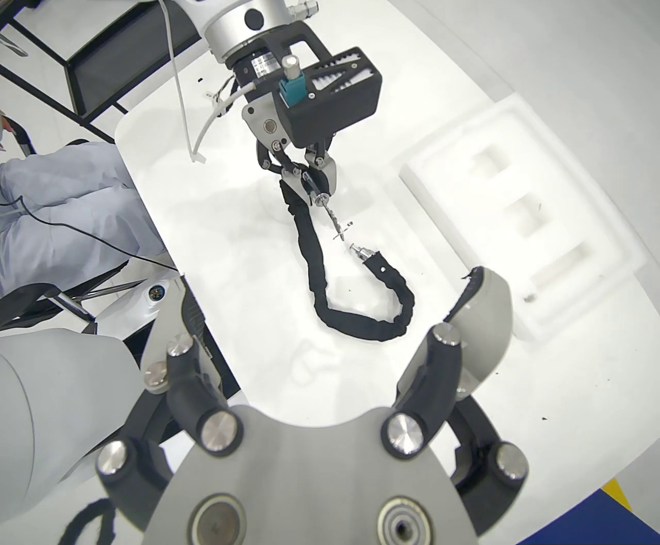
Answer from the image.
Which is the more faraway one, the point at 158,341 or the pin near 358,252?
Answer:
The pin near 358,252.
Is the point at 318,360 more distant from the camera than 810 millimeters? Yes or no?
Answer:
No.
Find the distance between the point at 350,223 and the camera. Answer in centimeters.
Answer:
39.5 centimeters.
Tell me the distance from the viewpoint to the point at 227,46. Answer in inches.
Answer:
7.4 inches.
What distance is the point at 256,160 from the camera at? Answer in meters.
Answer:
0.431 meters.
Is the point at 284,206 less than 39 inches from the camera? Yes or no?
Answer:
Yes.
